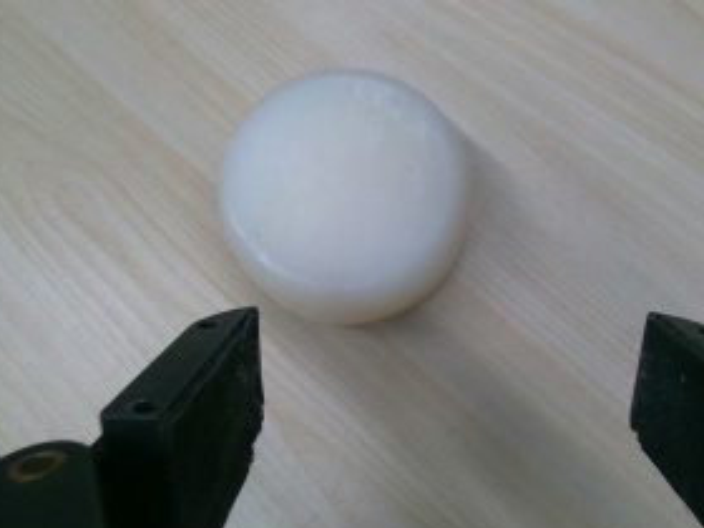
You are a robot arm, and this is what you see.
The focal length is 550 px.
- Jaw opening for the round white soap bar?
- 60 mm
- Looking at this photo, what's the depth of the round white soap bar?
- 133 mm
